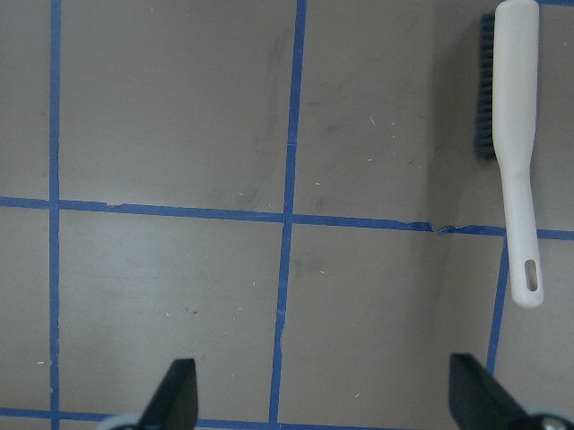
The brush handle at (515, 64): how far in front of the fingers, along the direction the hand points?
23.2 cm
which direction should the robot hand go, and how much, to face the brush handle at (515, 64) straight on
right: 18.9 cm, up: 17.1 cm
